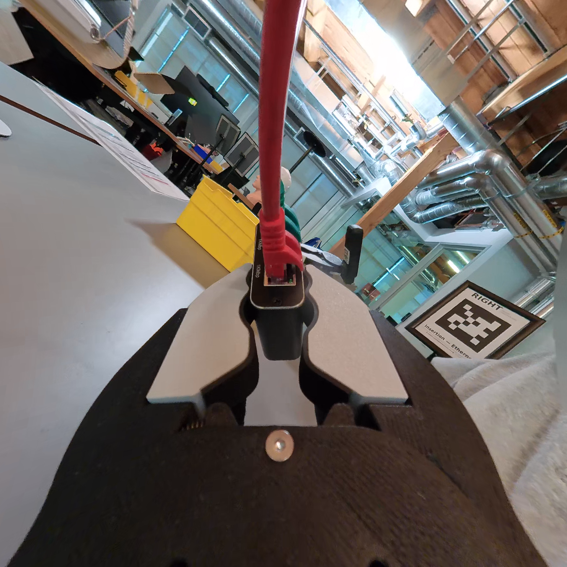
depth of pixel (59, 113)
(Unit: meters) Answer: 0.43
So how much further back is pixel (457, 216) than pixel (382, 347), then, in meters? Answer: 3.66
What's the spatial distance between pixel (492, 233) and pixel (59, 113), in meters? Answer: 4.02
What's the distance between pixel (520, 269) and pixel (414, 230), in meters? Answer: 1.75
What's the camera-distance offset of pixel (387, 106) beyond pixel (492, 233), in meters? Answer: 0.69
